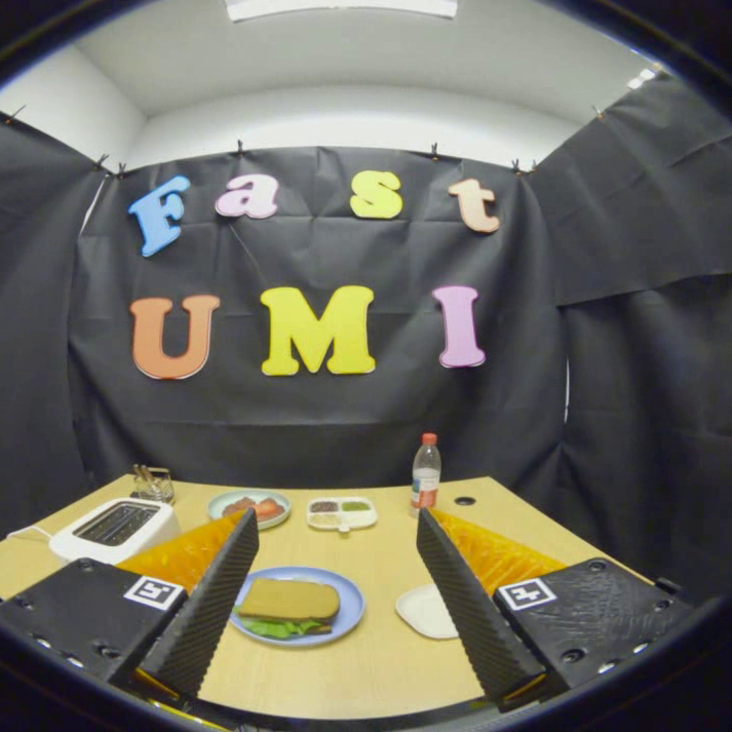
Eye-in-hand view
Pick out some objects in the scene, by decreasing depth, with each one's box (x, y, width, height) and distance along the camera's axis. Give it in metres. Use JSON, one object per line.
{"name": "orange letter", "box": [449, 179, 51, 54], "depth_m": 1.080}
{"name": "yellow letter", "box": [350, 170, 52, 49], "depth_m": 1.074}
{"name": "purple letter", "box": [432, 285, 54, 84], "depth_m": 1.074}
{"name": "yellow letter", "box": [261, 285, 115, 91], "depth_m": 1.062}
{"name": "purple letter", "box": [215, 175, 64, 44], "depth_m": 1.031}
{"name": "blue letter", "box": [128, 176, 63, 81], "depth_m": 0.980}
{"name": "orange letter", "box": [130, 296, 90, 84], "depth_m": 0.970}
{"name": "plate with red food", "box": [208, 490, 83, 40], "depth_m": 0.713}
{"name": "plastic bottle", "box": [411, 432, 30, 84], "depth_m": 0.689}
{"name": "blue plate", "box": [230, 567, 135, 80], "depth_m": 0.369}
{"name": "white toaster", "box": [49, 498, 132, 67], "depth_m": 0.308}

